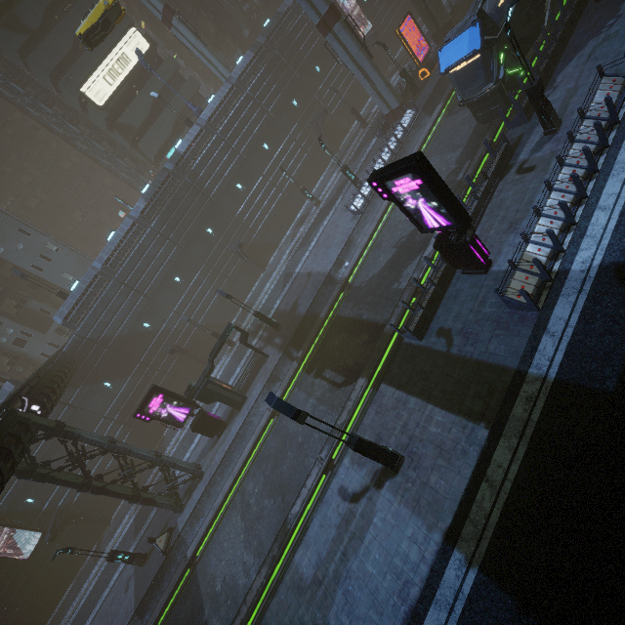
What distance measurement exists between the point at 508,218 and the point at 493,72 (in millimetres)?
9336

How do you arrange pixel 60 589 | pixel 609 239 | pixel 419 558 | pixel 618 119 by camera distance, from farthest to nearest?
pixel 60 589 > pixel 618 119 > pixel 609 239 > pixel 419 558

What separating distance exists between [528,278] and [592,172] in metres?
4.97

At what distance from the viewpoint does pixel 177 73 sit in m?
41.4

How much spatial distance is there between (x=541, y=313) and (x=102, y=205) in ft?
237

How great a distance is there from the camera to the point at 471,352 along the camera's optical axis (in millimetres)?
11688

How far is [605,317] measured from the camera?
9.09m

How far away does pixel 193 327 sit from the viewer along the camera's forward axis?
3344 cm

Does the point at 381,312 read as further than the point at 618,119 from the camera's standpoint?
Yes

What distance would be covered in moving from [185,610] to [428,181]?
25073 millimetres

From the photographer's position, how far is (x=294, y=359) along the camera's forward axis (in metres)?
21.7

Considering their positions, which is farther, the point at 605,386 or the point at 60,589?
the point at 60,589

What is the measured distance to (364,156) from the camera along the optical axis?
3112cm

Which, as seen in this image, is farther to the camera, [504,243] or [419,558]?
[504,243]

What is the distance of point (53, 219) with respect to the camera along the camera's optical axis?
58.2 m

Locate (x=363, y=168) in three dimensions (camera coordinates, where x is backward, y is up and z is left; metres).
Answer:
(-29.67, 13.68, -4.87)

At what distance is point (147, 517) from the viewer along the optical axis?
82.9ft

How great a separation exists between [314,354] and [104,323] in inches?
845

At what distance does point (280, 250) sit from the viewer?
3575 cm

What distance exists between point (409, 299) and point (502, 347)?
5.90m

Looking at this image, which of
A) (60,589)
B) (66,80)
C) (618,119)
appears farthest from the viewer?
(66,80)

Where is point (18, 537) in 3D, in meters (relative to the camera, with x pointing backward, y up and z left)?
(-28.17, -20.29, 26.54)

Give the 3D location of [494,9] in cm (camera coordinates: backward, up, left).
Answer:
(-1833, 1778, -1068)
